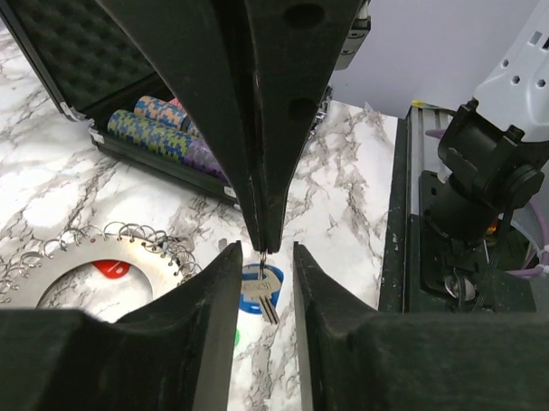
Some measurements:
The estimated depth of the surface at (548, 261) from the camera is 381 mm.
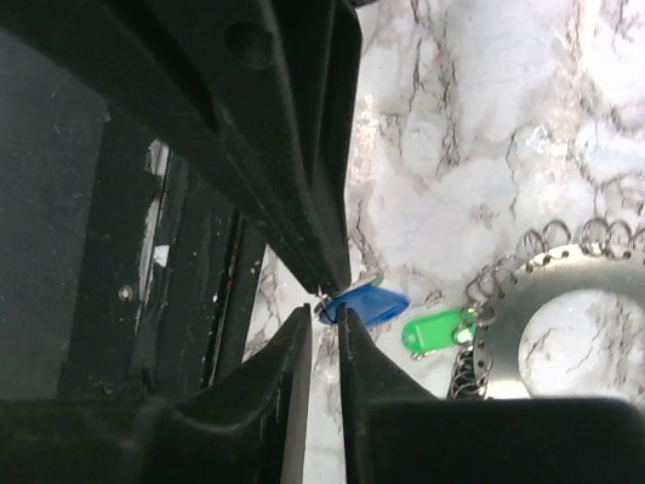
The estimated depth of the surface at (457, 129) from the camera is 302 mm.
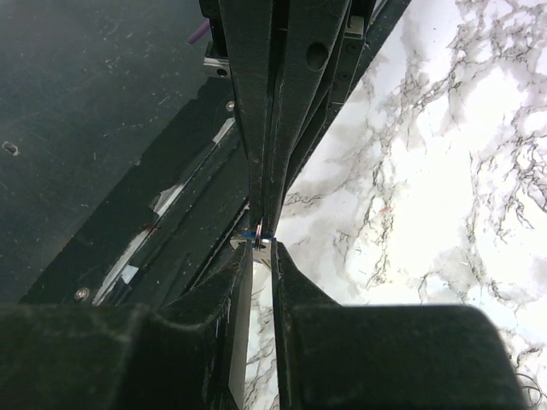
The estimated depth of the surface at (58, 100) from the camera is 390 mm.
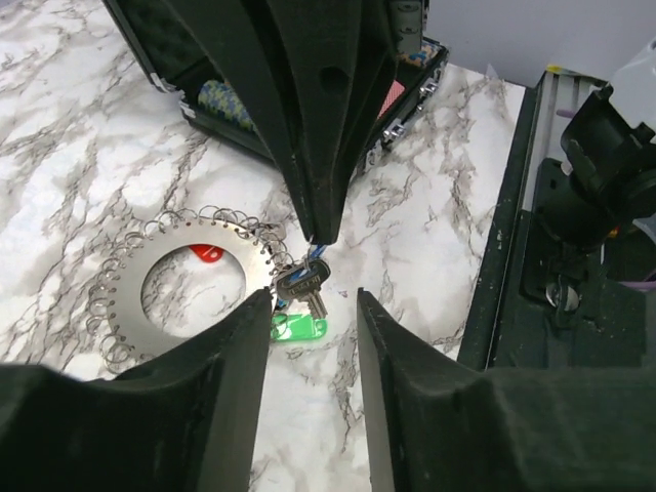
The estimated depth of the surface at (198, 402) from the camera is 67 mm.
